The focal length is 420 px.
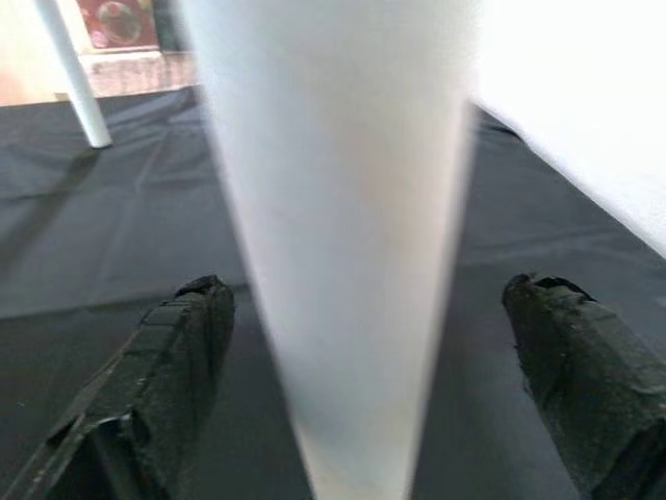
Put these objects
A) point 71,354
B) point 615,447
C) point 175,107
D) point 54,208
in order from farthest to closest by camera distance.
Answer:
point 175,107
point 54,208
point 71,354
point 615,447

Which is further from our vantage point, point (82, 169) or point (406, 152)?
point (82, 169)

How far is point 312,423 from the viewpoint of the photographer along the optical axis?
0.102m

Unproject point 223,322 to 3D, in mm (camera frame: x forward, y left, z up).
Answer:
(94, 25, -18)

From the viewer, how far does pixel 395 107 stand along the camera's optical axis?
61mm

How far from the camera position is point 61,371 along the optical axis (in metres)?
0.244

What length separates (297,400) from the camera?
10.1 cm

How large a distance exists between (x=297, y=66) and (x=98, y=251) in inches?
12.95

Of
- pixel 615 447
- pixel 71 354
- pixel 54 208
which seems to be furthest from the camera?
pixel 54 208

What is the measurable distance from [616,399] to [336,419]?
5.8 cm

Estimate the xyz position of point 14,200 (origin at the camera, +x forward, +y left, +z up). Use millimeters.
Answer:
(407, 312, 42)

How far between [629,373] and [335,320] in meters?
0.048

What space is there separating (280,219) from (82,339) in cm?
24.7

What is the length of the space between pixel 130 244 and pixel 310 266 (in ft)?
0.994

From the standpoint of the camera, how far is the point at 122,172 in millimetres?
436

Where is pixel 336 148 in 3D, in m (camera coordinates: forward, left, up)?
(0.065, 0.000, 0.015)

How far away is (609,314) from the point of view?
7.7 cm

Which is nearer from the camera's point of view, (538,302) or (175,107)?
(538,302)

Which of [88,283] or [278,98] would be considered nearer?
[278,98]

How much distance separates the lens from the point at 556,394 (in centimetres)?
7.8

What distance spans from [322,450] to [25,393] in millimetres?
214

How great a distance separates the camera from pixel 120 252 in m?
0.328

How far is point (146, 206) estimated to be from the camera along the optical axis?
0.379 m
